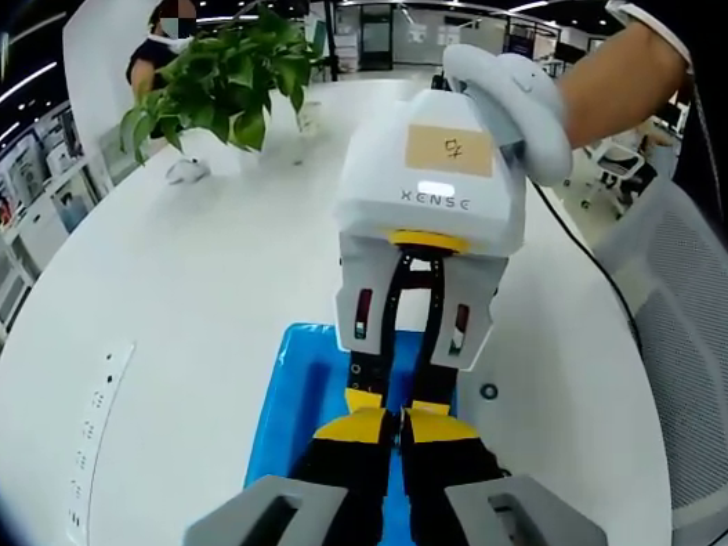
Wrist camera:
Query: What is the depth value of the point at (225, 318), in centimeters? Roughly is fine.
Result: 28 cm.
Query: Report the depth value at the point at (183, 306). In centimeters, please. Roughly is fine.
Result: 30 cm.
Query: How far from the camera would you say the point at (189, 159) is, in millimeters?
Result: 527 mm.
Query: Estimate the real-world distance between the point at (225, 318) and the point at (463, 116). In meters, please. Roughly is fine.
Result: 0.29 m.
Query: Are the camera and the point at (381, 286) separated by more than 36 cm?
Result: No.
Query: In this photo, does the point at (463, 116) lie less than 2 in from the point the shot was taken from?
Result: No.
